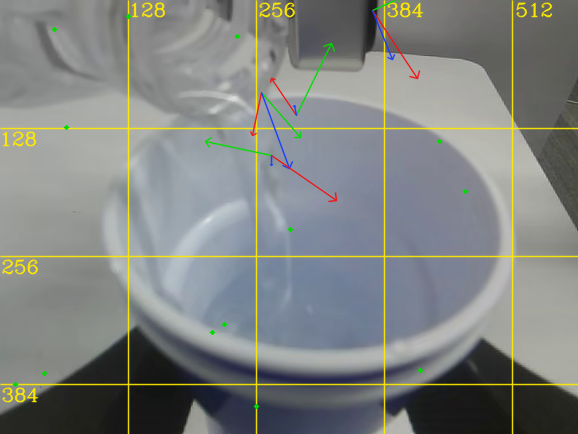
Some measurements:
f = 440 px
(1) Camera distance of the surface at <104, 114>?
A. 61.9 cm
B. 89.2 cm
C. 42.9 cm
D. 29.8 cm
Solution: C
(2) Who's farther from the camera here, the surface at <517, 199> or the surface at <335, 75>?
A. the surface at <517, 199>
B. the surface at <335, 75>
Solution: B
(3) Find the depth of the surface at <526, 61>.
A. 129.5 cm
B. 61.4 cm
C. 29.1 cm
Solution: B
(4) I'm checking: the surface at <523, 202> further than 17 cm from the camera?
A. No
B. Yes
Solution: B
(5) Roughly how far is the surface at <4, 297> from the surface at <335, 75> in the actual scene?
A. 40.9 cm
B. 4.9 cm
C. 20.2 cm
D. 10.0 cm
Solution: A
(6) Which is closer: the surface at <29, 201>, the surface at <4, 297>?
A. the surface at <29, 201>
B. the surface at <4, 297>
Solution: B
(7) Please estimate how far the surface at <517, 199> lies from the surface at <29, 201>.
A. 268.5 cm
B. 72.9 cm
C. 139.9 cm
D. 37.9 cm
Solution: D
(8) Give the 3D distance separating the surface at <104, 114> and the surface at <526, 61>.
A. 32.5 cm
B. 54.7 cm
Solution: B
